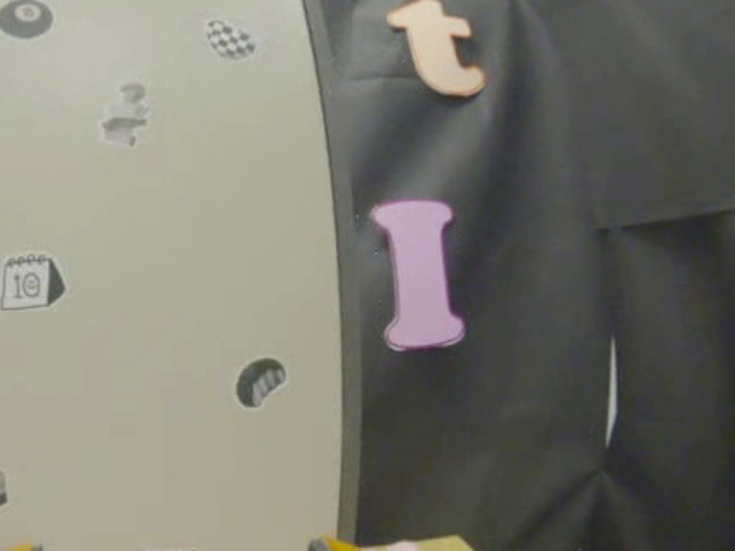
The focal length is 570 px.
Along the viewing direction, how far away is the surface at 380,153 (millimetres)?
Approx. 1038 millimetres.
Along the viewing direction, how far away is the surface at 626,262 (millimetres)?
Approx. 1085 millimetres.
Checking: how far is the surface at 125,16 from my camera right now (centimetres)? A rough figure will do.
Approx. 38 centimetres.
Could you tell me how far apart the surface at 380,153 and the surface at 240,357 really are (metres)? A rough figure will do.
Approx. 0.72 metres.
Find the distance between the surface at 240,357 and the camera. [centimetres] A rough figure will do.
Approx. 41 centimetres.
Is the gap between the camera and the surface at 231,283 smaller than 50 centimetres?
Yes.
